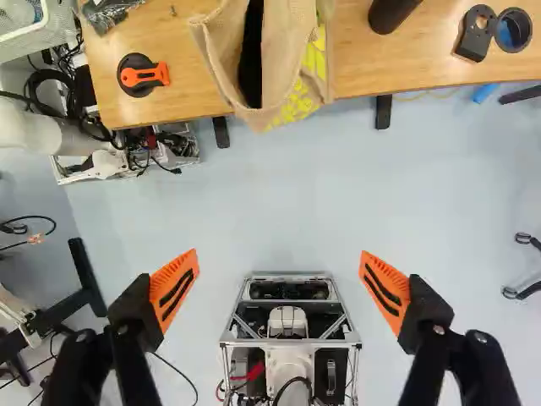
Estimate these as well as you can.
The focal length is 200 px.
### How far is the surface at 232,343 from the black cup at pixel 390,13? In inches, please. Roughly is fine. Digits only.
38

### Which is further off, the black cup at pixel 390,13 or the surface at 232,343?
surface at 232,343

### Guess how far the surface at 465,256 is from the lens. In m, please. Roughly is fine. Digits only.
1.20

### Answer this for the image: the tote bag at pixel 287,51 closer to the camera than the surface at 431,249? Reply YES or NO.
YES

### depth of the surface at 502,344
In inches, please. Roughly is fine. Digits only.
52

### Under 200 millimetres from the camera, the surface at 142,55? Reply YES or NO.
NO

